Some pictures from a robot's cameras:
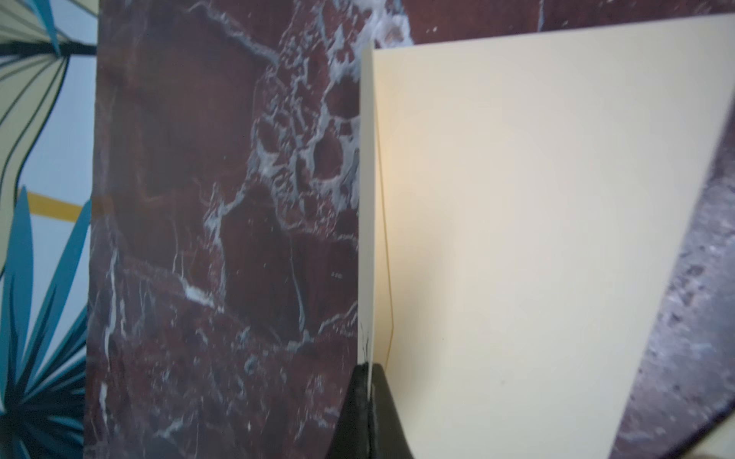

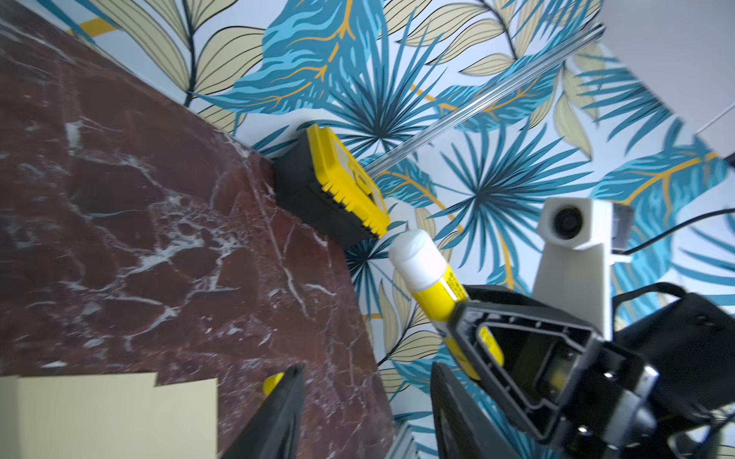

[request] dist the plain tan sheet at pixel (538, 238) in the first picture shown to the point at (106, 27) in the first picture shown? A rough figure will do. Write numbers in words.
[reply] three hundred fifty-four millimetres
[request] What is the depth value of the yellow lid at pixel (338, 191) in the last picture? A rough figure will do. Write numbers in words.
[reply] six hundred thirteen millimetres
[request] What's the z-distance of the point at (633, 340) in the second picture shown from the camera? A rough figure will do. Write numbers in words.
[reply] one hundred ninety-three millimetres
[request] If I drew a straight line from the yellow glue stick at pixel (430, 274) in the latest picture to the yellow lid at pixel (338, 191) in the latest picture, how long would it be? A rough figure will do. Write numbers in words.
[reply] five hundred eight millimetres
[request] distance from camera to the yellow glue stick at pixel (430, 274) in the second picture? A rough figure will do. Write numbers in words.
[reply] one hundred twenty-five millimetres
